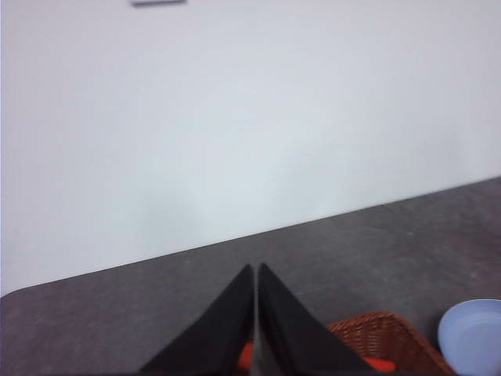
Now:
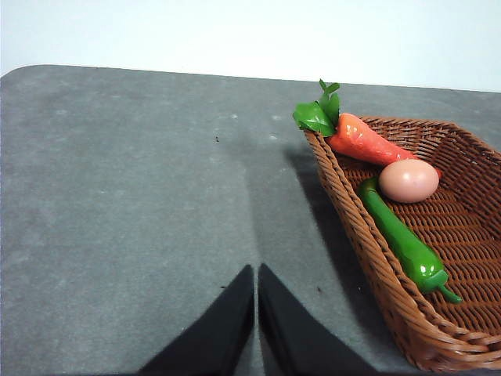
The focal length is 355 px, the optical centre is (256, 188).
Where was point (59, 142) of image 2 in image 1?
out of view
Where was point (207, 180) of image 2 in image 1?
out of view
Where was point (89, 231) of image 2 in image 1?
out of view
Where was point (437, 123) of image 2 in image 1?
[381, 315]
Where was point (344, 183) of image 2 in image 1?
out of view
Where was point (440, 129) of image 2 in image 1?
[384, 321]
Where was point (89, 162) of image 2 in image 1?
out of view
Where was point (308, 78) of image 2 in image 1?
[260, 230]
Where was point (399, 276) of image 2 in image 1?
out of view
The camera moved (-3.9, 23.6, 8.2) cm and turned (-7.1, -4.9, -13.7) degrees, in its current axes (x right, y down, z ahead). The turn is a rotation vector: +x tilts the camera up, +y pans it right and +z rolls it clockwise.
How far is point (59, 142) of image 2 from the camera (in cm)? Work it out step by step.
Same point in image 1: out of view, so can't triangulate
Estimated depth ~ 43.3 cm
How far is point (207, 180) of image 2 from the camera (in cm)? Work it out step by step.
Same point in image 1: out of view, so can't triangulate
Estimated depth ~ 39.5 cm
